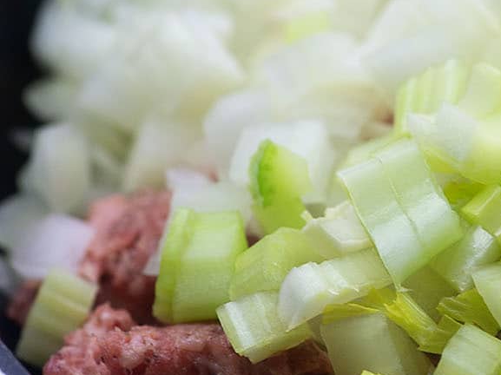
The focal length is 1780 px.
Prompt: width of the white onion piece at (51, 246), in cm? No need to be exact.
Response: about 1cm

